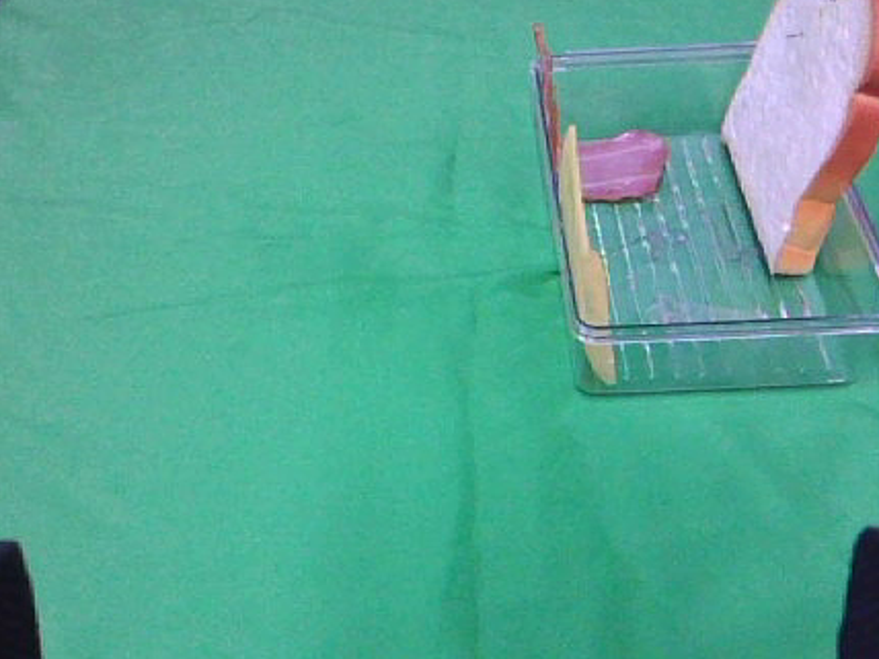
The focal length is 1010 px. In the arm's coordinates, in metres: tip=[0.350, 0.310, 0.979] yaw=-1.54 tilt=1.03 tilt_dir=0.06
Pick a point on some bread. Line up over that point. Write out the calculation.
Bread: pixel (808, 107)
Spot straight below the gripper: below the picture
Gap right in the picture ≈ 0.157 m
Gap up in the picture ≈ 0.305 m
Picture right, in the arm's axes = (cos(yaw), sin(yaw)) = (cos(-1.54), sin(-1.54)) = (0.031, -1.000)
Picture up, in the arm's axes = (-sin(yaw), cos(yaw)) = (1.000, 0.031)
Move = gap right × picture right + gap up × picture up = 0.157 × (0.031, -1.000) + 0.305 × (1.000, 0.031) = (0.310, -0.148) m
Target = tip + move = (0.350, 0.310) + (0.310, -0.148) = (0.660, 0.162) m
Length of the move = √(0.310² + (-0.148)²) = 0.344 m
Lined up already (within 0.02 m)? 0.344 ≥ 0.02, so no
